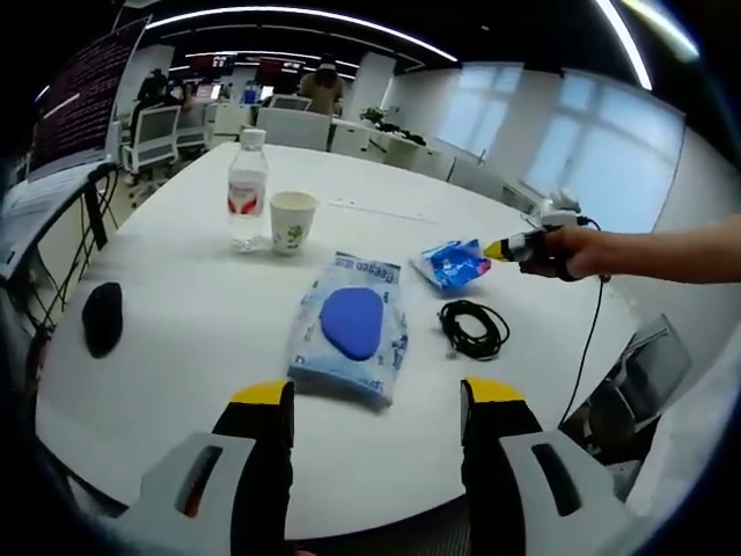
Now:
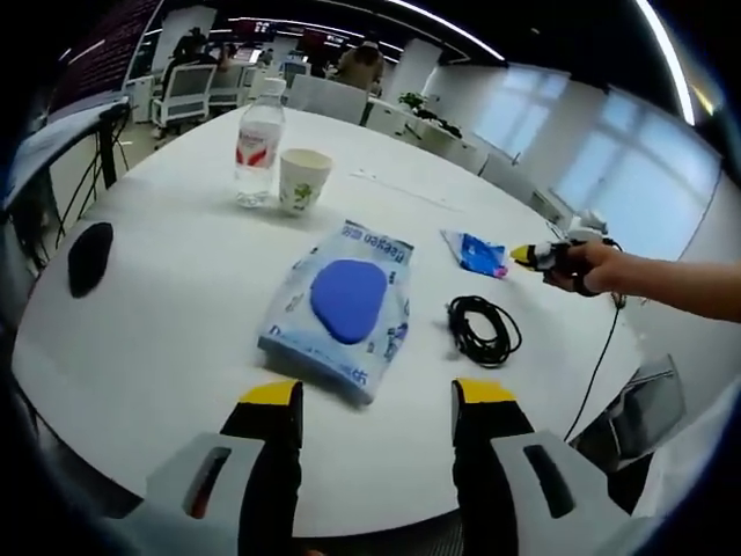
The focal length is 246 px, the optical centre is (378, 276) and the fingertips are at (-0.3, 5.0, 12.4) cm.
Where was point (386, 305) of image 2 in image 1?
[385, 322]
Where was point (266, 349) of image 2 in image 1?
[295, 376]
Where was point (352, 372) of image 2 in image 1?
[370, 383]
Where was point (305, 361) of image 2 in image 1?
[329, 381]
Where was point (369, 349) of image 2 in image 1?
[380, 361]
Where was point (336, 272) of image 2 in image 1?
[338, 301]
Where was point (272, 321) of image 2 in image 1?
[295, 352]
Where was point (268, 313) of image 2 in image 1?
[289, 346]
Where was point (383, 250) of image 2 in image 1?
[374, 274]
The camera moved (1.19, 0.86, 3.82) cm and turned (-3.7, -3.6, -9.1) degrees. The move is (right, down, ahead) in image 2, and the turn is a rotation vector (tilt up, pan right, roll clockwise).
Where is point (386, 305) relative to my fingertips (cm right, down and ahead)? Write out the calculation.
In image 1: (385, 322)
Lens distortion: small
Without the rotation = (385, 322) rotated by (3.7, 3.6, 9.1) degrees = (394, 308)
Shift in x = 394 − 386 = 8 px, too small to triangulate
Depth ≈ 25.9 cm
Right of the camera = (x − centre x) × depth ÷ focal length = (386 − 378) × 25.9 ÷ 246 = 0.8 cm
Down from the camera = (y − centre y) × depth ÷ focal length = (305 − 276) × 25.9 ÷ 246 = 3.1 cm
Offset = (right, down, depth) − fingertips = (0.8, 3.1, 25.9) − (-0.3, 5.0, 12.4) = (1.1, -1.9, 13.5) cm
Between the fingers? no
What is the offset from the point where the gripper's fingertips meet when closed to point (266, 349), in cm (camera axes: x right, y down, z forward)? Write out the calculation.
In image 1: (295, 376)
Lens distortion: noticeable, but triangulation still works here
Without the rotation = (295, 376) rotated by (3.7, 3.6, 9.1) degrees = (301, 344)
Shift in x = 301 − 266 = 35 px
Pixels from centre = 301 − 378 = -77 px
Depth = (focal length × move right − pixels from centre × move ahead) ÷ shift = (246 × 1.19 − (-77) × 3.82) ÷ 35 = (292.74 − (-294.14)) ÷ 35 = 586.88 ÷ 35 = 16.8 cm
Right of the camera ≈ -8.5 cm
Down from the camera ≈ 5.6 cm
Offset = (right, down, depth) − fingertips = (-8.5, 5.6, 16.8) − (-0.3, 5.0, 12.4) = (-8.2, 0.6, 4.4) cm
Between the fingers? no
